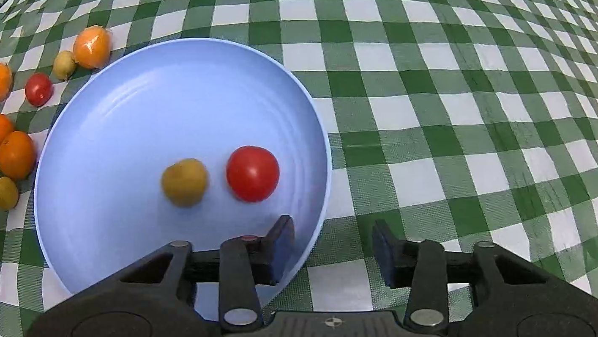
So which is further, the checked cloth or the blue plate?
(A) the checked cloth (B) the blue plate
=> A
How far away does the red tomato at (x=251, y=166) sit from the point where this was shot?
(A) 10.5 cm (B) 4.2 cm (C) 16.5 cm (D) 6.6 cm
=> C
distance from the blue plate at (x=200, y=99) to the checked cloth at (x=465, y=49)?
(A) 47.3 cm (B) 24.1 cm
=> B
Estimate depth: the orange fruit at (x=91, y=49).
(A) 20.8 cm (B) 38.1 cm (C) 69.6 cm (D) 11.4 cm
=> A
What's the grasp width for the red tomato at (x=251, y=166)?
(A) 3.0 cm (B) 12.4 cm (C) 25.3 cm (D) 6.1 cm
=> A
